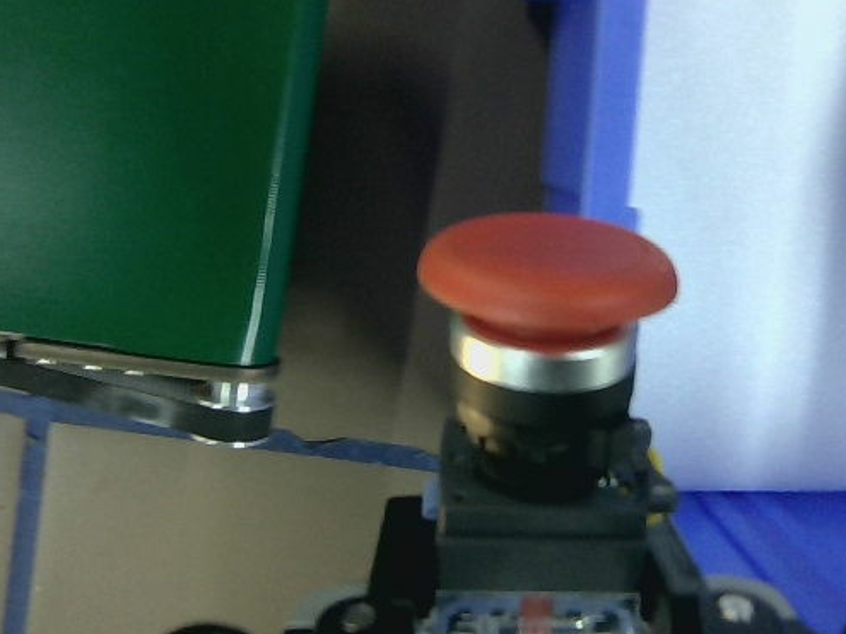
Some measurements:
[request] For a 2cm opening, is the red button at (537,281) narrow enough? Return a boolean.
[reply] false
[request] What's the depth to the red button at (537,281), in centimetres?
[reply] around 12.1cm
